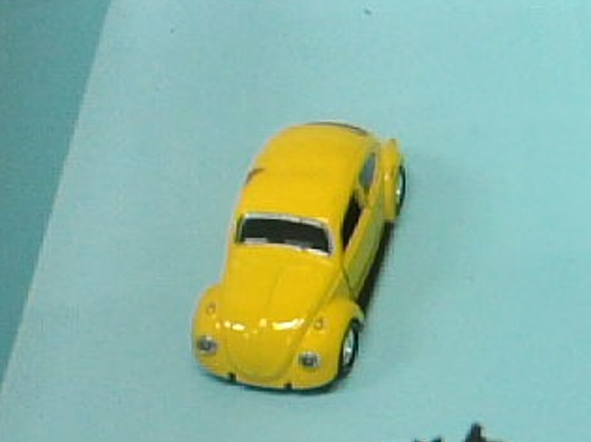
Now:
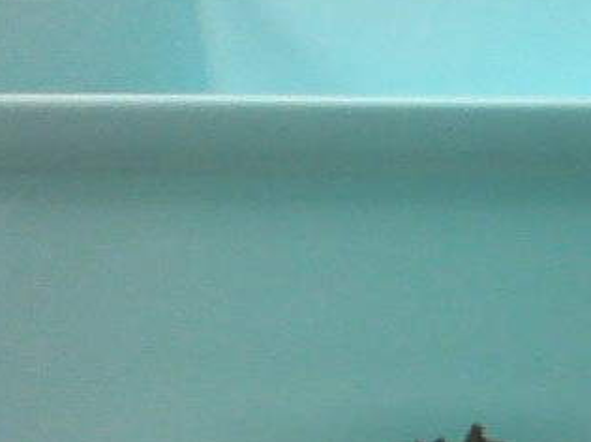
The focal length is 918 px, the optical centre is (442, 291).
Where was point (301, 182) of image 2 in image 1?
out of view
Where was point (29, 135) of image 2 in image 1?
out of view
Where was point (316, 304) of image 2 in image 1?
out of view
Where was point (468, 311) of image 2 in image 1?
out of view
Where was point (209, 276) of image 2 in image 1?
out of view
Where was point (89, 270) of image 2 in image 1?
out of view
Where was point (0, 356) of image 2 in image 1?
out of view
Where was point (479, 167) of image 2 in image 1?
out of view
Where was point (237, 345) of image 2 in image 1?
out of view
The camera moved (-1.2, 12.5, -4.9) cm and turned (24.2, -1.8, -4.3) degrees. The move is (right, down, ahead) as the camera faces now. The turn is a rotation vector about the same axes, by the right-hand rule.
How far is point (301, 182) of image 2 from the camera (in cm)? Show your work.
In image 1: out of view, so can't triangulate
Depth by eye ≈ 17.4 cm
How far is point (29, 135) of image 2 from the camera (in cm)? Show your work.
In image 1: out of view, so can't triangulate
Depth by eye ≈ 17.0 cm
